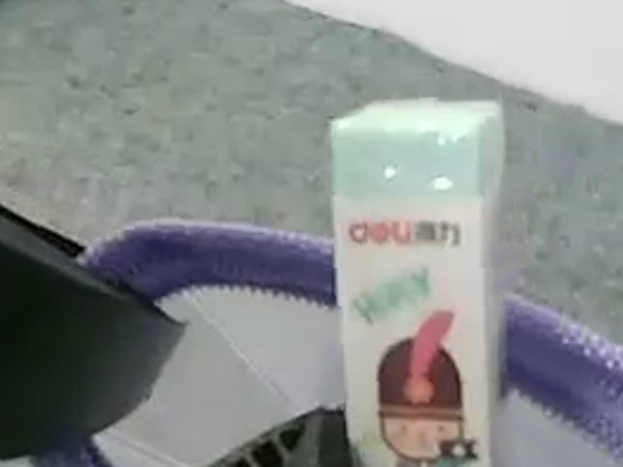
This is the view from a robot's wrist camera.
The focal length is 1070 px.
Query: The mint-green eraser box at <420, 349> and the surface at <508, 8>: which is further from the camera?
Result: The surface at <508, 8>.
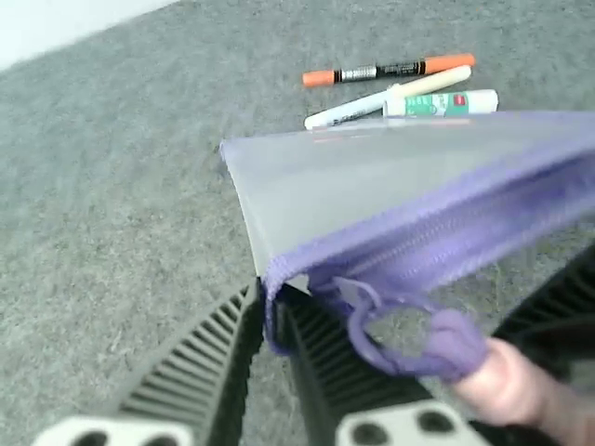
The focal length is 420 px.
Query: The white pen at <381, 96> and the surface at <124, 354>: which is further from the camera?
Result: The white pen at <381, 96>.
